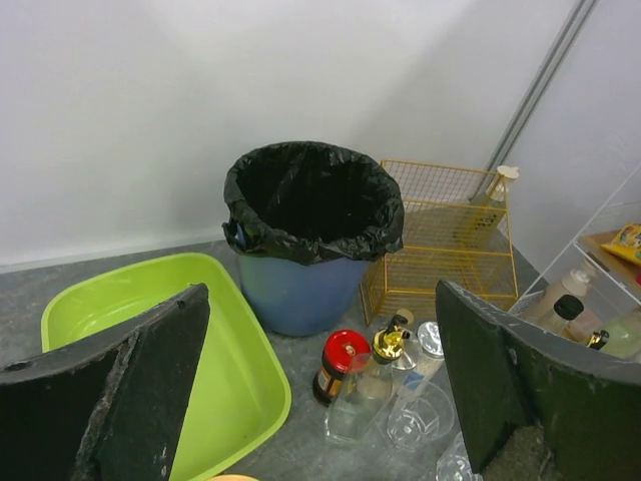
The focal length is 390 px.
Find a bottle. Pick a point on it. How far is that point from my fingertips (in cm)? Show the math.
Where the fingertips would meet: pixel (320, 292), depth ≈ 14.9 cm
Bottle: pixel (366, 391), depth ≈ 46.7 cm
Ahead = object depth − fingertip depth = 46.7 − 14.9 = 31.8 cm
Right of the fingertips ≈ 4.9 cm
Down from the fingertips ≈ 15.9 cm
Straight-line distance = √(ahead² + right² + down²) = √(31.8² + 4.9² + 15.9²) = 35.9 cm
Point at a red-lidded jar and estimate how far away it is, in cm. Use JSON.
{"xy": [346, 343], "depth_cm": 56.1}
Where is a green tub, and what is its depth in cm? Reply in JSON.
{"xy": [241, 395], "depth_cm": 61.4}
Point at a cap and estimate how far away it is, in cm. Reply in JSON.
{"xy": [568, 306], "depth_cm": 53.2}
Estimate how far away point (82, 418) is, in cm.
7.3
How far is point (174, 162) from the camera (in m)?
0.717
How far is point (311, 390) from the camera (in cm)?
64.4
